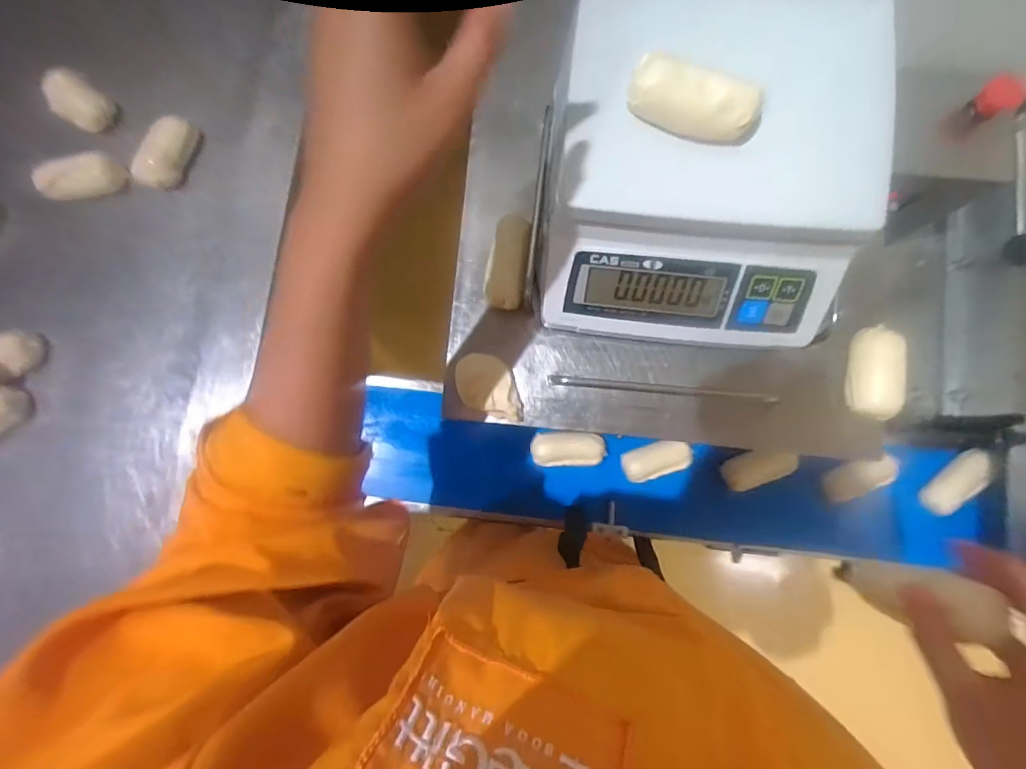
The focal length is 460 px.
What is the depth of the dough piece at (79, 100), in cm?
53.2
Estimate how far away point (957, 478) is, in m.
0.602
